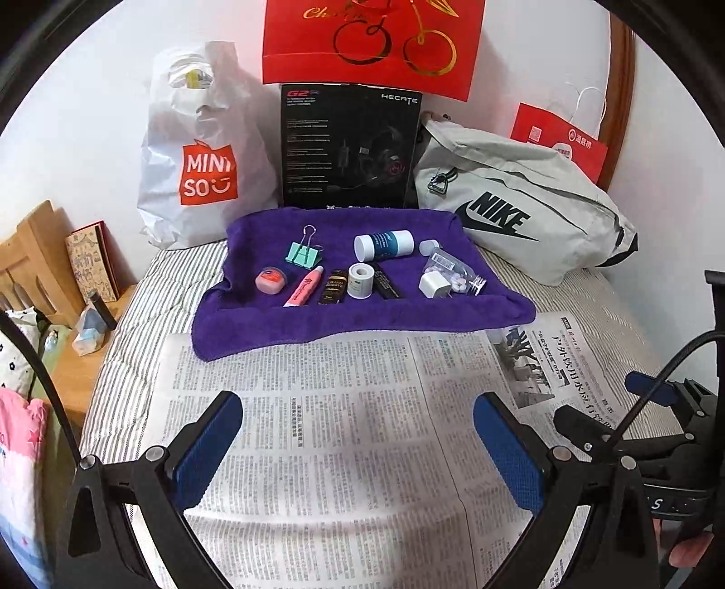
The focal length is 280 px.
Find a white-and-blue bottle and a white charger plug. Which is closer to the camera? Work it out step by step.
White-and-blue bottle: pixel (383, 245), depth ≈ 35.2 cm
White charger plug: pixel (433, 284), depth ≈ 31.5 cm
Compare the depths: 31.5 < 35.2
Closer: white charger plug
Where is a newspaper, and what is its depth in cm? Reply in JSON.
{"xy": [345, 435], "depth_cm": 21.7}
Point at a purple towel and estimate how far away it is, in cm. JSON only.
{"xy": [363, 317], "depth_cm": 27.8}
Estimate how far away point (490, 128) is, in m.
0.427
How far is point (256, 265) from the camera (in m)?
0.350
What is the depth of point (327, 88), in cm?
29.5
